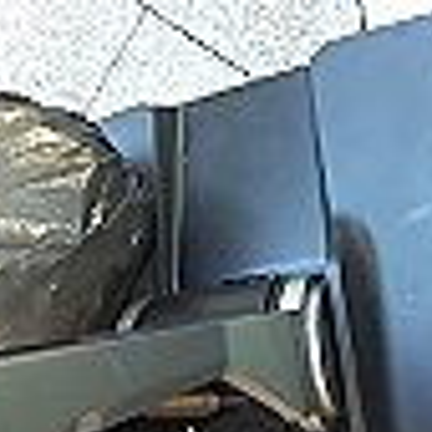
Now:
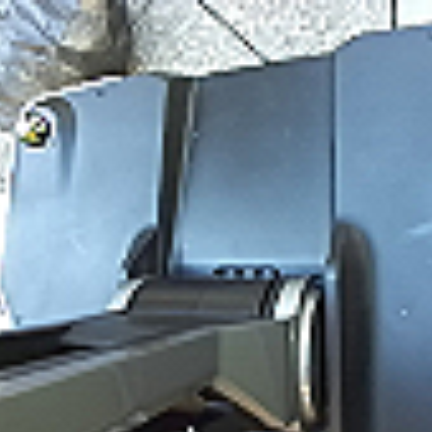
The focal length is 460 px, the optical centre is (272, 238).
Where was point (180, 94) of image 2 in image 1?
[169, 122]
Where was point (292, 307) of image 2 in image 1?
[297, 301]
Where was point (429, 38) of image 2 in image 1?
[398, 34]
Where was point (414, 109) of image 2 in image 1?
[392, 102]
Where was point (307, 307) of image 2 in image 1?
[312, 301]
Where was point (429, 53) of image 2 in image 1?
[399, 48]
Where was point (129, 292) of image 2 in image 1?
[135, 313]
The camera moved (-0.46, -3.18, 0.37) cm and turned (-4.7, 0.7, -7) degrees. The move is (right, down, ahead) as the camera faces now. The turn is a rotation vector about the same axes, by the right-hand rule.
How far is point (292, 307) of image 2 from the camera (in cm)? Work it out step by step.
In image 1: (297, 301)
Lens distortion: small
With the camera's turn undone = (297, 301) rotated by (4.7, -0.7, 7) degrees = (286, 265)
Shift in y = 265 − 307 = -42 px
Pixels from centre = 265 − 238 = 27 px
Depth = (focal length × move down − pixels from centre × move ahead) / shift = (460 × (-3.18) − 27 × 0.37) / (-42) = (-1462.8 − 9.99) / (-42) = -1472.79 / (-42) = 35.1 cm
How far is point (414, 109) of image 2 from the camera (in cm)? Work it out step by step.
In image 1: (392, 102)
Lens distortion: small
With the camera's turn undone = (392, 102) rotated by (4.7, -0.7, 7) degrees = (408, 76)
Shift in y = 76 − 109 = -33 px
Pixels from centre = 76 − 238 = -162 px
Depth = (focal length × move down − pixels from centre × move ahead) / shift = (460 × (-3.18) − (-162) × 0.37) / (-33) = (-1462.8 − (-59.94)) / (-33) = -1402.86 / (-33) = 42.5 cm
